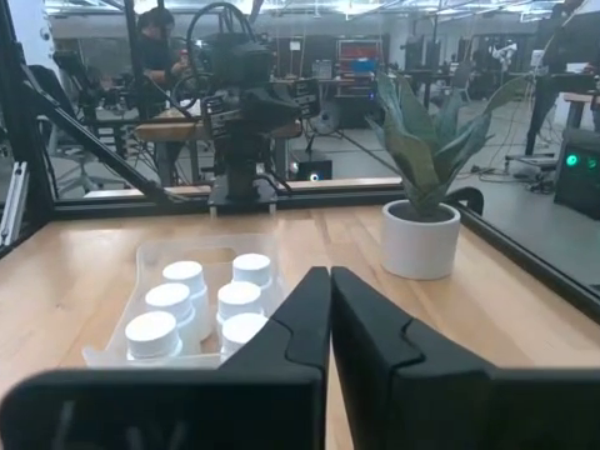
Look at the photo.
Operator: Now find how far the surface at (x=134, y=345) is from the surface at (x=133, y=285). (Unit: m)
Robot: 0.229 m
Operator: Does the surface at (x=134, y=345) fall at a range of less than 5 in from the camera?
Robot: No
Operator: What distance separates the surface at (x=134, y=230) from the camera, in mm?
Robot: 664 mm
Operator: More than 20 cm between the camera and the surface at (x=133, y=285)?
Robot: Yes
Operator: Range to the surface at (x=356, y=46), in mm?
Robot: 4429 mm
